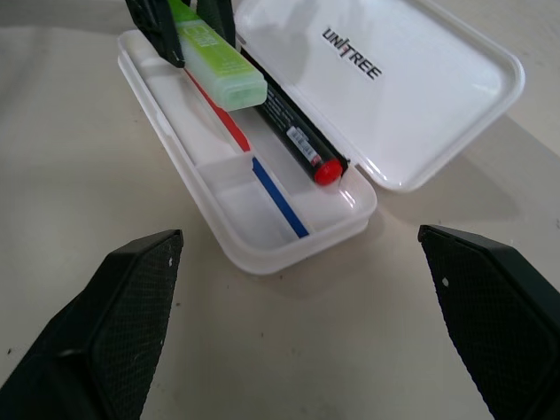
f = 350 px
Determine whether point (402, 41) or point (492, 201) is closer to the camera. Reply in plain English. -> From the camera's viewpoint, the closer of point (402, 41) and point (492, 201) is point (402, 41).
Tell me the distance from the viewpoint to point (532, 284). Answer in m. Reply in plain English. -> In camera coordinates, point (532, 284) has a depth of 0.065 m.
Let me know the depth of the red marker at (292, 136). Answer in m. Reply in plain English. -> The estimated depth of the red marker at (292, 136) from the camera is 0.203 m.
